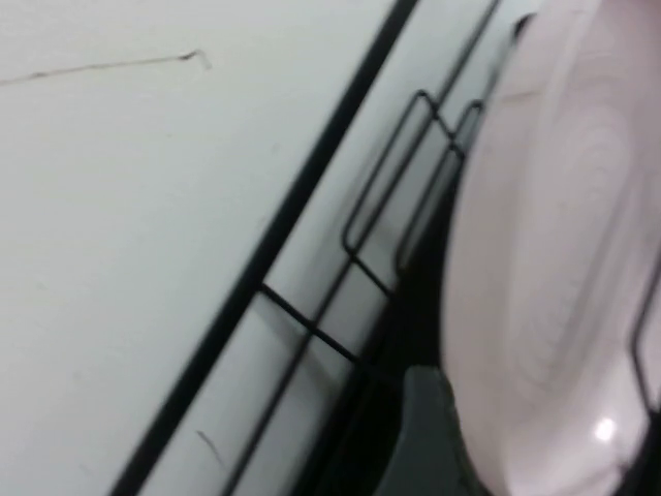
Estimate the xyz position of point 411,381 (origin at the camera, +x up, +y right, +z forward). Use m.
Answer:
(-0.022, 0.013, 0.106)

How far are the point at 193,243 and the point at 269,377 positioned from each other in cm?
7.6

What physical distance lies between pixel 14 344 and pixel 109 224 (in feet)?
0.15

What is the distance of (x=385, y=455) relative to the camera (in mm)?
314

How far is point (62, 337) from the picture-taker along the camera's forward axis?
0.675 ft

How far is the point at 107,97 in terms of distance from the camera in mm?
201

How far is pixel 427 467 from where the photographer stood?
8.0 cm

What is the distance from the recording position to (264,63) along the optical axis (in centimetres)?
24.9

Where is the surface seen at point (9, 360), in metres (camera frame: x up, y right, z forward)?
(-0.033, -0.100, 0.196)

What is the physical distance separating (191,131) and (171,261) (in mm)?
49

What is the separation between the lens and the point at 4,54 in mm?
176

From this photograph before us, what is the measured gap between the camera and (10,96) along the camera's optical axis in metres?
0.18

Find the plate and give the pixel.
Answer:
(563, 269)

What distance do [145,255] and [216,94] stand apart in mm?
65

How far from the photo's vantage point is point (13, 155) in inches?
7.24
